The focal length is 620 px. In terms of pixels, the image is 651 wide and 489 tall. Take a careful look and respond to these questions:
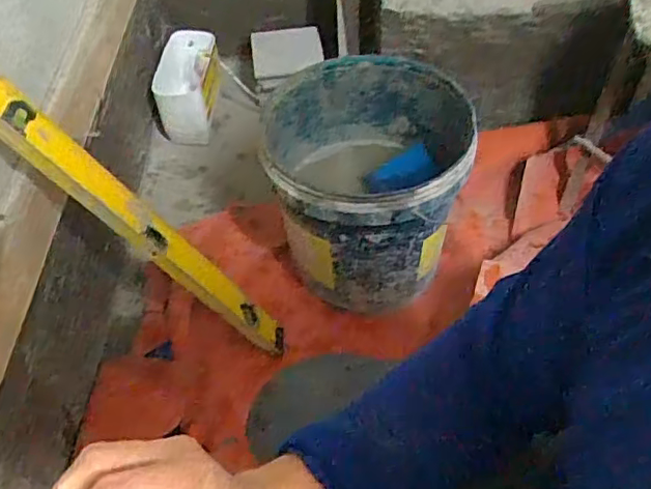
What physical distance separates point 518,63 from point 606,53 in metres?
0.170

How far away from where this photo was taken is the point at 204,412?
94.0cm

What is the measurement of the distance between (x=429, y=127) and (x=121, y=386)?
66.5 centimetres

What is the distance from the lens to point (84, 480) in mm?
311

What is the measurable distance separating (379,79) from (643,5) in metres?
0.396

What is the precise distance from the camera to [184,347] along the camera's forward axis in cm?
95.9

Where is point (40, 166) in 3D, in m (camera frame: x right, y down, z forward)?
(-0.324, -0.089, 0.700)

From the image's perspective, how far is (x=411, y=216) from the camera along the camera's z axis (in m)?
0.827

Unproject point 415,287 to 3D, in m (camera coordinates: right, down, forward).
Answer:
(0.152, 0.073, 1.043)

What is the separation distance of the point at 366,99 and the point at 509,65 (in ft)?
1.088

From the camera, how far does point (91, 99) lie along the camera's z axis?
3.277ft

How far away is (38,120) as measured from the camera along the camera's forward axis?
2.292 ft

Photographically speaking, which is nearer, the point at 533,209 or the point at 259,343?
the point at 259,343

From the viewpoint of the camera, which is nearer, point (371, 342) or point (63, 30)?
point (63, 30)

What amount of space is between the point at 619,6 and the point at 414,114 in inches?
16.39

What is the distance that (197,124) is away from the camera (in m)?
1.442

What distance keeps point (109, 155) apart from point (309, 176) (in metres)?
0.383

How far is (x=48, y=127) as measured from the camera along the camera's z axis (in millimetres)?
704

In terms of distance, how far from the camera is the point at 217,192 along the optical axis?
1.323m

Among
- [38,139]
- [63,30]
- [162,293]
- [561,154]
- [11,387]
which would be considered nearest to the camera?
[38,139]

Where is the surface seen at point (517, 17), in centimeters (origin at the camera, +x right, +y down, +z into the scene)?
(34.4, -40.7, 110.2)

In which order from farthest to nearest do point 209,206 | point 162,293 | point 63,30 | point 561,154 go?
point 209,206
point 561,154
point 162,293
point 63,30

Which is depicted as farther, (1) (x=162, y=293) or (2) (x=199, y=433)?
(1) (x=162, y=293)
